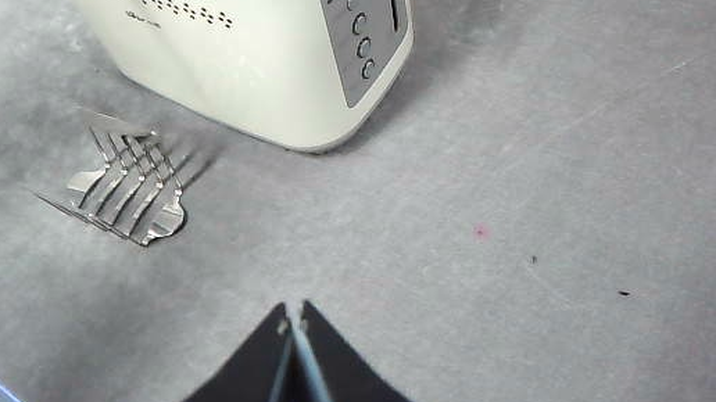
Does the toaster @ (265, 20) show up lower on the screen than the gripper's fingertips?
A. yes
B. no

B.

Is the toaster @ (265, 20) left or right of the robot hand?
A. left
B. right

A.

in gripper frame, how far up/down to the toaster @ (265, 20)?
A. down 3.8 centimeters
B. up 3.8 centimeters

B.

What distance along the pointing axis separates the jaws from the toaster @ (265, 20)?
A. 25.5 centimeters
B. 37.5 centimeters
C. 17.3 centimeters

A.

